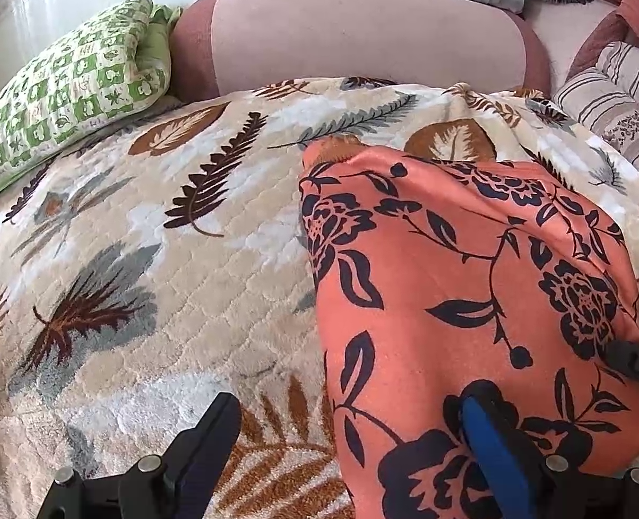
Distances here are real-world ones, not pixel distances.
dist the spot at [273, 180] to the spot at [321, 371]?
Straight line: 192 millimeters.
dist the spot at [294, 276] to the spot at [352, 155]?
Straight line: 96 millimeters.
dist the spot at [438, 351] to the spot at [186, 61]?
Straight line: 619 millimeters.
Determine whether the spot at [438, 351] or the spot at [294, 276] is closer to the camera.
The nearer one is the spot at [438, 351].
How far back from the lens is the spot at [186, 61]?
I'd say 480 millimeters.
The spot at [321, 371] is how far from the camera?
It's roughly 168 millimeters from the lens.
